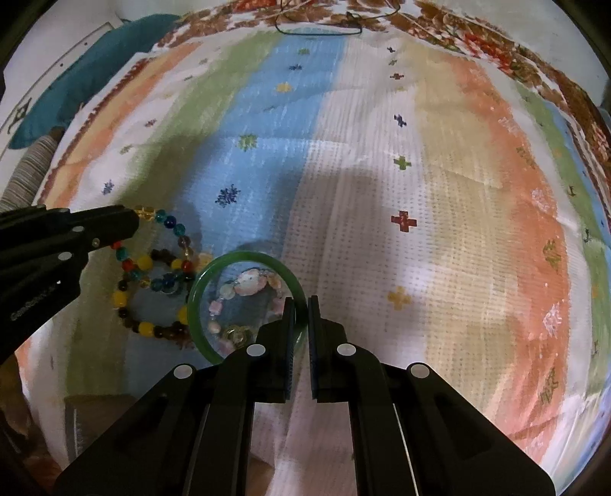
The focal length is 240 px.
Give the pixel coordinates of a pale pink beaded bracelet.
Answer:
[248, 286]

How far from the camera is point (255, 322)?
5.77 inches

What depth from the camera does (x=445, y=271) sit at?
146 millimetres

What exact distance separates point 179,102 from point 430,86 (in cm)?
35.2

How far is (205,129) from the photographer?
22.0 centimetres

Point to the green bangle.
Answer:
[244,258]

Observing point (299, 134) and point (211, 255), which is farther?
point (299, 134)

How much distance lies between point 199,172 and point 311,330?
180 millimetres

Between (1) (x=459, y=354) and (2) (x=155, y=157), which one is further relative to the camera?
(2) (x=155, y=157)

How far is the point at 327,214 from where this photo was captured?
168mm

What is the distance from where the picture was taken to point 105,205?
19.5 cm

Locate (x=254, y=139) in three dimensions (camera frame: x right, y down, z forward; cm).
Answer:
(-4.8, -10.5, 20.2)

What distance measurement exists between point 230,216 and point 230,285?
0.056 meters

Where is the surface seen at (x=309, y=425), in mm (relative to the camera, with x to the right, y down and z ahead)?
(3, 112, 118)

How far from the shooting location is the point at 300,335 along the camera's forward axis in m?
0.113

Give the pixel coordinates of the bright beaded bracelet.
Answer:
[168, 229]

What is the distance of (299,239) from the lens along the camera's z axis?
163 millimetres

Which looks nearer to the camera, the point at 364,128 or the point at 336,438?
the point at 336,438

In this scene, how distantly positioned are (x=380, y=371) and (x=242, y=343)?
0.099m

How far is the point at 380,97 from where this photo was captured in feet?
0.701
